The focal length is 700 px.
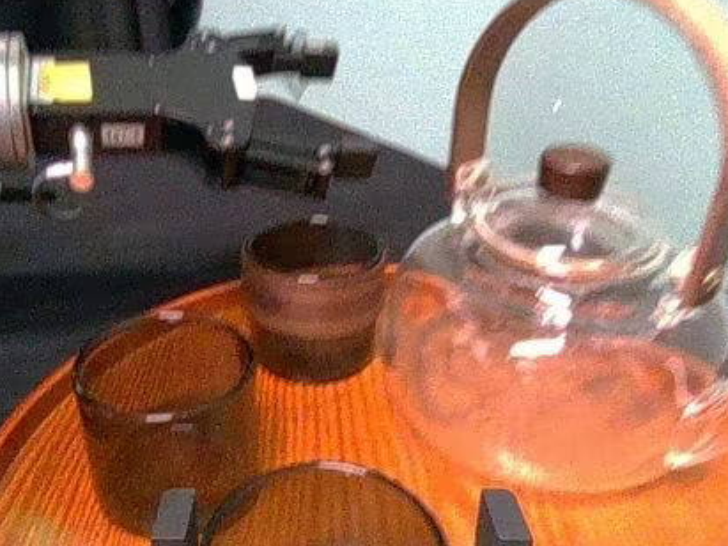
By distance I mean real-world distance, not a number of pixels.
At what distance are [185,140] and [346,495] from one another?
0.180 meters

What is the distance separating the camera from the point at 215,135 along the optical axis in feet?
0.987

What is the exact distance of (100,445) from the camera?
241mm

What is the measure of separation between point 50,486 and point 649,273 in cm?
24.7

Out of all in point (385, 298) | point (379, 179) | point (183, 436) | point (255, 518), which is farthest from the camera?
point (379, 179)

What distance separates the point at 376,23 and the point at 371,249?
0.389 metres

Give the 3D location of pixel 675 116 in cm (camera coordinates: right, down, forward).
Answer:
(19.9, -10.0, 46.4)

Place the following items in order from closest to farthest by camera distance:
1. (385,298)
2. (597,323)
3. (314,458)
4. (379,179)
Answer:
1. (597,323)
2. (314,458)
3. (385,298)
4. (379,179)

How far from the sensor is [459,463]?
0.967 ft

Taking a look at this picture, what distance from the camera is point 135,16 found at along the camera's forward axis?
0.923 m

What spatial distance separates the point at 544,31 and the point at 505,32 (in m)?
0.259

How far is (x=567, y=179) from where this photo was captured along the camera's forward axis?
0.274 metres

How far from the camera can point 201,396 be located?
301 mm

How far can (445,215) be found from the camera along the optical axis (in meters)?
0.539

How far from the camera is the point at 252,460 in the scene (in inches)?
10.88

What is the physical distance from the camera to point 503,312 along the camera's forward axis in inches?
10.64

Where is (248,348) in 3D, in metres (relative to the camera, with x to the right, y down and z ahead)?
(-0.045, 0.029, 0.267)

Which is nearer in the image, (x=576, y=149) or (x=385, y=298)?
(x=576, y=149)

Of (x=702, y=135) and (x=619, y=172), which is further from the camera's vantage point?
(x=619, y=172)

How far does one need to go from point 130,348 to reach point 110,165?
39.1 centimetres

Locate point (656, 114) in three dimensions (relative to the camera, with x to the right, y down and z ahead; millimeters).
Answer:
(191, -104, 474)

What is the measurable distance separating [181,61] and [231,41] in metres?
0.036

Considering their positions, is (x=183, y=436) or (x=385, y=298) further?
(x=385, y=298)
